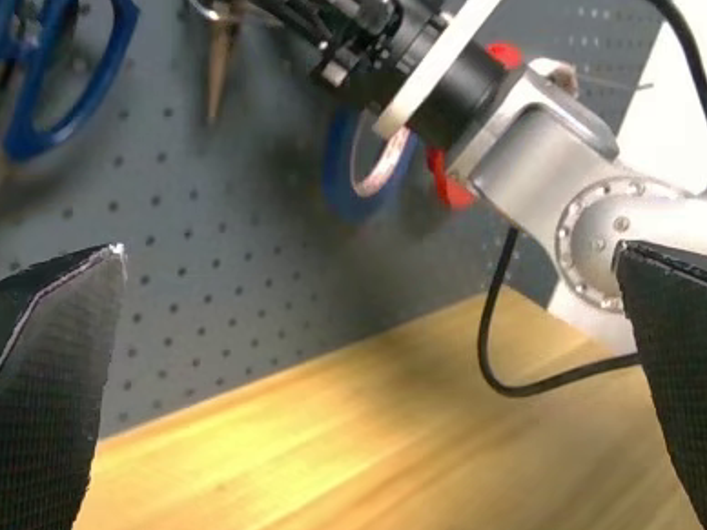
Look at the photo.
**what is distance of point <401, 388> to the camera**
551 mm.

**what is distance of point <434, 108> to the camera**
309 mm.

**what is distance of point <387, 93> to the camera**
306 mm.

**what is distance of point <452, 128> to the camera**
315 mm.

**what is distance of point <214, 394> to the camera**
483 mm.

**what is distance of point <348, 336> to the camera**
566 mm.

